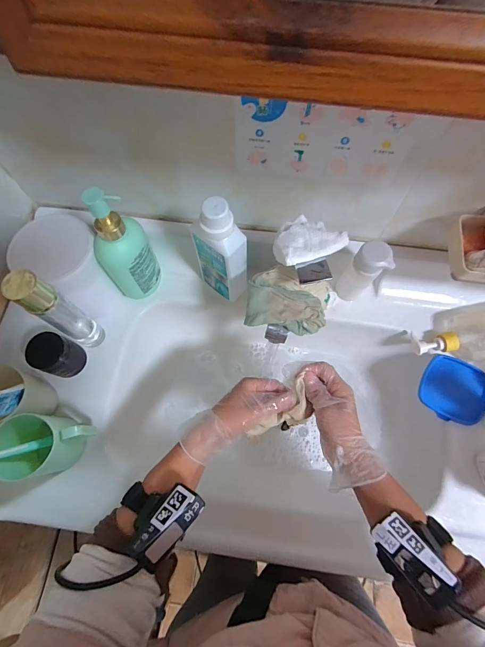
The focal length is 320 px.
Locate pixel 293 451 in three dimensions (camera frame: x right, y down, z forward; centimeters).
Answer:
(9.2, 23.1, 57.3)

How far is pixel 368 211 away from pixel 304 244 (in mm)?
146

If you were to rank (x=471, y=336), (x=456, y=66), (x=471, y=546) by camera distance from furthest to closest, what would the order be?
1. (x=471, y=336)
2. (x=471, y=546)
3. (x=456, y=66)

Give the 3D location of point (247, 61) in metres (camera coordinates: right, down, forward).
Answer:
(0.003, -0.156, 0.190)

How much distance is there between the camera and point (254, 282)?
1.383 feet

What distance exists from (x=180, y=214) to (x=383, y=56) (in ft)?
1.357

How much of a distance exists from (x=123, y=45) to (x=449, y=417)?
58.3 centimetres

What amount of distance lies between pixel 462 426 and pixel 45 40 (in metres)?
0.637

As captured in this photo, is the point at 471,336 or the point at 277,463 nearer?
the point at 471,336

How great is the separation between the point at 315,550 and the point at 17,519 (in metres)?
0.428

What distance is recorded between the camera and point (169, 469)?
34.3 centimetres

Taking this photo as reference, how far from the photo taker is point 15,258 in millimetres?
435

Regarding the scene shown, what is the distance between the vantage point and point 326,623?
248 millimetres

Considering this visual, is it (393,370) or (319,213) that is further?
(393,370)

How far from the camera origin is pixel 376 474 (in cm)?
34.4

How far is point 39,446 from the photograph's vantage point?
429 mm

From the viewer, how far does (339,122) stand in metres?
0.351

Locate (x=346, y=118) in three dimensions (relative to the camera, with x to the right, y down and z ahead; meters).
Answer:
(0.113, -0.222, 0.346)

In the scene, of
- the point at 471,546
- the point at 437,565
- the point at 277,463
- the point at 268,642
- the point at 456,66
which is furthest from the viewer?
the point at 277,463

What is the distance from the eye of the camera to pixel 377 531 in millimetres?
294

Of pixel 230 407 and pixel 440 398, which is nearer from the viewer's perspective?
pixel 230 407

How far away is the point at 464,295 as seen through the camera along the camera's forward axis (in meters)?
0.550

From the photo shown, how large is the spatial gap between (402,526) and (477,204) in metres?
0.403
